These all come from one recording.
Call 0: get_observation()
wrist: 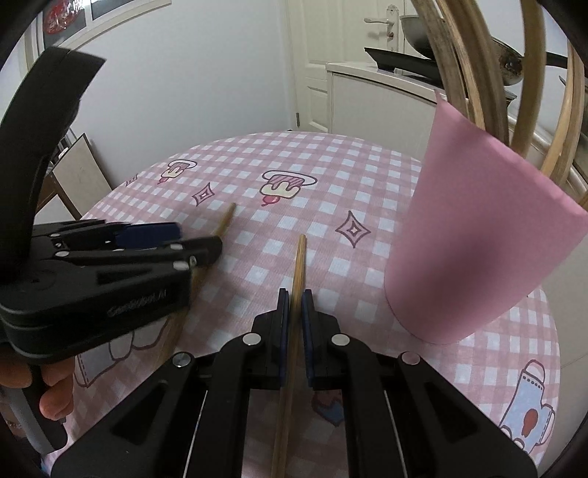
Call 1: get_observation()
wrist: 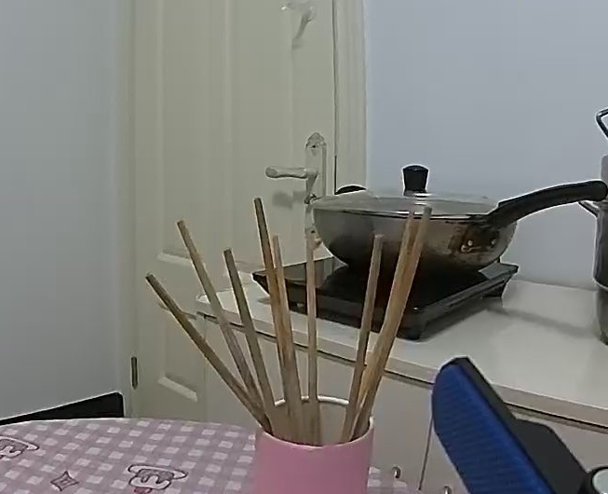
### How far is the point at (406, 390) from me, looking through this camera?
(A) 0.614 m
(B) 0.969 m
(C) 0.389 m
A

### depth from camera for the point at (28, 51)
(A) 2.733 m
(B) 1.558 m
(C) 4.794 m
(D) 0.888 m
B

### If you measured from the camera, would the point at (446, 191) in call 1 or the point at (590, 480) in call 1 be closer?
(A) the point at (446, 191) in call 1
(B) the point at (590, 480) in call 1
B

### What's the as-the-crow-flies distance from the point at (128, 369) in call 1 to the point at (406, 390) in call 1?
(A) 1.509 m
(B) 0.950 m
A

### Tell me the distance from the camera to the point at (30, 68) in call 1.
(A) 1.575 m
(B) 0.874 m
A

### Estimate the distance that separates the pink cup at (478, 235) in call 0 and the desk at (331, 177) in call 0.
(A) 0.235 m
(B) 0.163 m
B

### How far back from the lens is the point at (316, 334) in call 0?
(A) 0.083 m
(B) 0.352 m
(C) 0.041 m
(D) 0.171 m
A

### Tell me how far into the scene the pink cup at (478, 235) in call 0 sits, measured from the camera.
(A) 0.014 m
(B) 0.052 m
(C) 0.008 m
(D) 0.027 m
B

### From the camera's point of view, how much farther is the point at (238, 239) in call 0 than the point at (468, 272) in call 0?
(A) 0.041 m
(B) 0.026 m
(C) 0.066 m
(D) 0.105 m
D

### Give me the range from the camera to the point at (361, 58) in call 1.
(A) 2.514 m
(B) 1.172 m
B

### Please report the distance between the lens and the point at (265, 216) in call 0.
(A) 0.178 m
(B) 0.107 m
A

